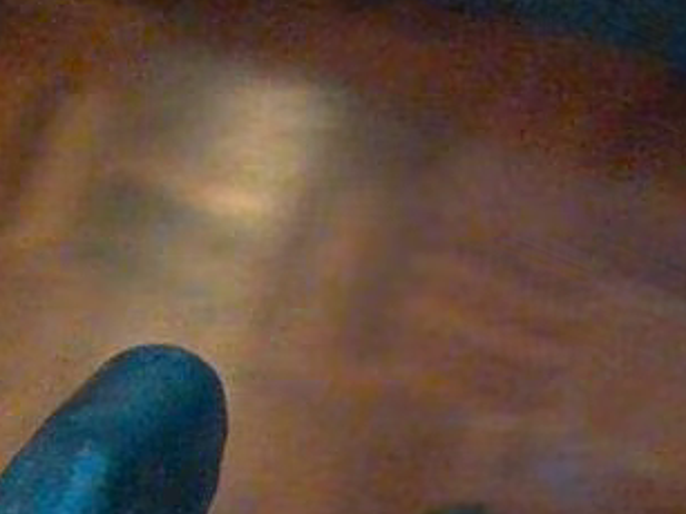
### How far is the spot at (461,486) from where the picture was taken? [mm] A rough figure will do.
622 mm

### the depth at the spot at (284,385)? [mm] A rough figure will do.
650 mm

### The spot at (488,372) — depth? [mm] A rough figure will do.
635 mm

